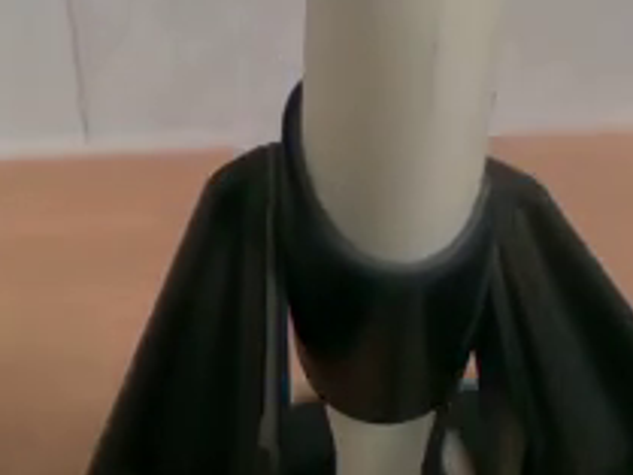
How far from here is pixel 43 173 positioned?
704mm

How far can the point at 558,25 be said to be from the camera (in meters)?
0.759

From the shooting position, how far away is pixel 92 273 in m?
0.620

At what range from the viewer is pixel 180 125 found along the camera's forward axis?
0.766 meters

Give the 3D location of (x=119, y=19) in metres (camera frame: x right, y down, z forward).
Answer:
(-0.142, -0.157, 0.705)

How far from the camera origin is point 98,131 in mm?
757

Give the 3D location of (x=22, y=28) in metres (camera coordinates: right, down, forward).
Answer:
(-0.210, -0.149, 0.698)

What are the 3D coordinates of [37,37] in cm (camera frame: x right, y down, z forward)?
(-20.1, -14.4, 70.5)

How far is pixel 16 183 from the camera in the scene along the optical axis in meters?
0.692

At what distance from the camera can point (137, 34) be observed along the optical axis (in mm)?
715

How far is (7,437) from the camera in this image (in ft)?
1.671

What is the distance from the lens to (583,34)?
766mm
